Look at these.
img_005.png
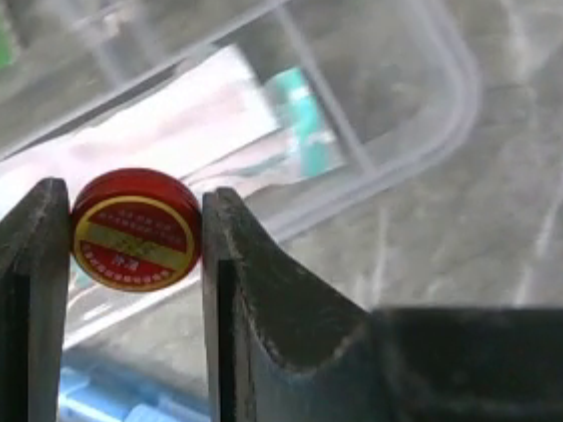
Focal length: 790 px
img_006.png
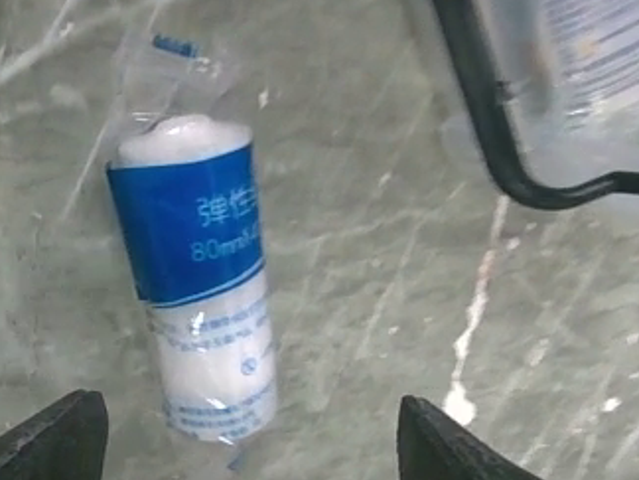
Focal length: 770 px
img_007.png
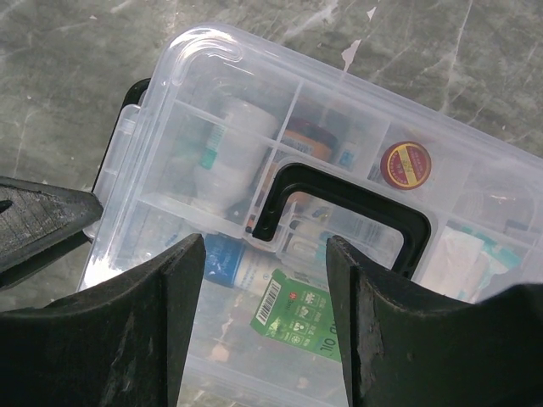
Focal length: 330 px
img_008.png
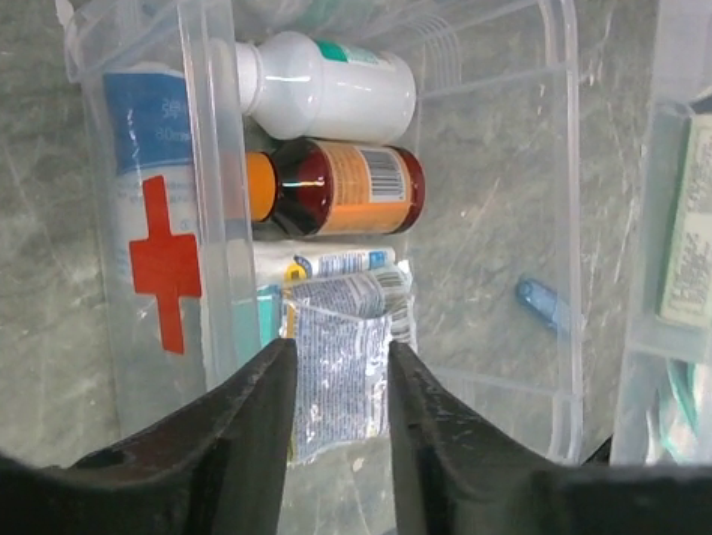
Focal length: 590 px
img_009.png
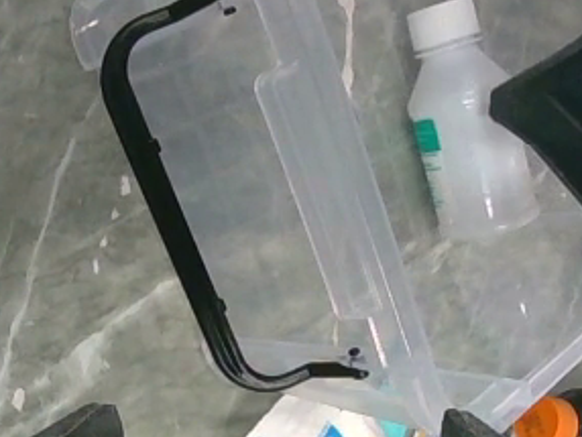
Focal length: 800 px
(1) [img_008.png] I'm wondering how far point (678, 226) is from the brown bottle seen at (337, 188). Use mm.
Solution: 140 mm
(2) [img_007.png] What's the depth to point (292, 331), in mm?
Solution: 167 mm
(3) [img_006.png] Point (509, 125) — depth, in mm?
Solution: 164 mm
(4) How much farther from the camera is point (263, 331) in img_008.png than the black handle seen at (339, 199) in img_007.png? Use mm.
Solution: 89 mm
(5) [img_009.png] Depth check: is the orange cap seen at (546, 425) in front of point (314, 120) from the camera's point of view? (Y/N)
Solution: N
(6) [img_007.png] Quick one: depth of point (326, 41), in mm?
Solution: 275 mm
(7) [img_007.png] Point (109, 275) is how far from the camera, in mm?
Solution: 158 mm
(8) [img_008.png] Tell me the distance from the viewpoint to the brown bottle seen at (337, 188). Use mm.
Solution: 257 mm
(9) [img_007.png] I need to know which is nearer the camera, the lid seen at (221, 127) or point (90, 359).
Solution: point (90, 359)
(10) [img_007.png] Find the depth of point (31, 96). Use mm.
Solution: 272 mm
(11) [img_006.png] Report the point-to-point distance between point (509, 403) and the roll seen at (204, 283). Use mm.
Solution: 153 mm
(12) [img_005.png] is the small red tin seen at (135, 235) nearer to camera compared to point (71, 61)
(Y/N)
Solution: Y
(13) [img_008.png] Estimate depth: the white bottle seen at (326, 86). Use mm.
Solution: 253 mm
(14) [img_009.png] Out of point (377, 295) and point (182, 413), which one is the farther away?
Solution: point (182, 413)
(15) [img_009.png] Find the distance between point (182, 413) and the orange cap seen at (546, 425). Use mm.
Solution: 190 mm
